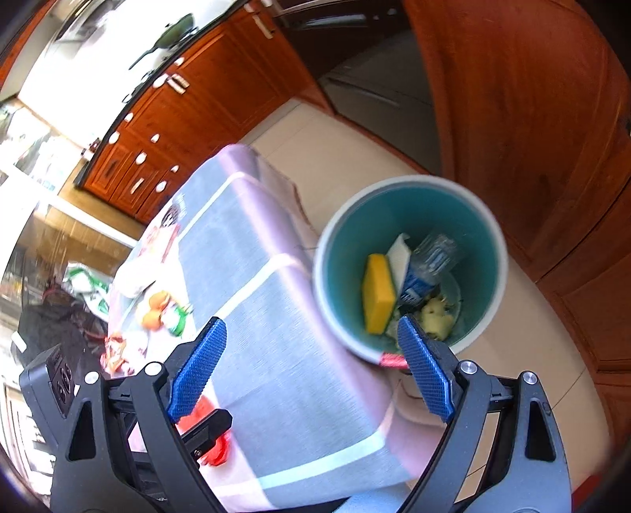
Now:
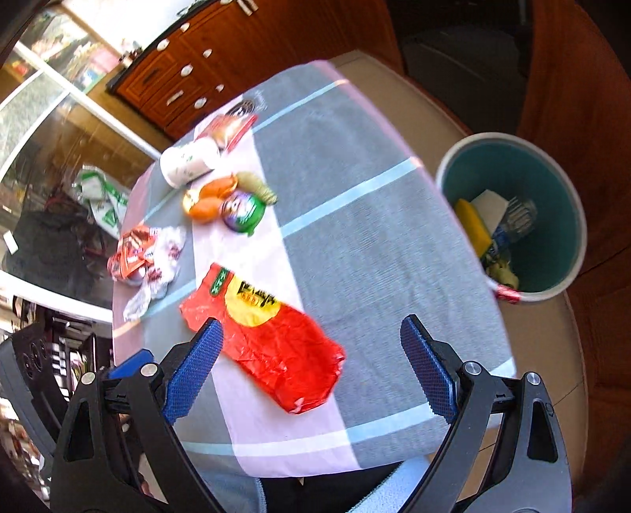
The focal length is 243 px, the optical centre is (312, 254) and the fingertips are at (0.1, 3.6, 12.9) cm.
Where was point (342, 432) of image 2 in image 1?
[255, 480]
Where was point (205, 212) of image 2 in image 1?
[150, 324]
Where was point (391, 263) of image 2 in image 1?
[260, 359]
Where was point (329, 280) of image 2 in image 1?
[224, 375]
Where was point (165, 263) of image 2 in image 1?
[137, 360]
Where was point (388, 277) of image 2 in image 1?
[259, 371]
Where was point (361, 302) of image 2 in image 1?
[244, 391]
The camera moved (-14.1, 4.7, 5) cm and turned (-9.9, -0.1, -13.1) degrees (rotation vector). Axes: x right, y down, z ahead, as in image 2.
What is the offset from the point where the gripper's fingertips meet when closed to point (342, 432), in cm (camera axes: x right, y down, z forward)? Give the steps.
In image 1: (255, 480)
Lens distortion: too large to triangulate
Depth by eye ≈ 16.4 cm
Right of the camera ≈ 2.5 cm
Down from the camera ≈ 15.0 cm
Offset = (right, down, depth) - fingertips = (2.5, 15.0, 16.4) - (0.1, 3.6, 12.9) = (2.4, 11.4, 3.5) cm
If I closed now, would that point be between the fingertips? no
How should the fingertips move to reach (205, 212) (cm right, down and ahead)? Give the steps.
In image 1: (150, 324)
Lens distortion: too large to triangulate
Depth by eye ≈ 27.9 cm
Right of the camera ≈ -13.3 cm
Down from the camera ≈ -5.3 cm
Offset = (right, down, depth) - fingertips = (-13.3, -5.3, 27.9) - (0.1, 3.6, 12.9) = (-13.4, -8.9, 15.0) cm
If I closed now, would that point be between the fingertips? no
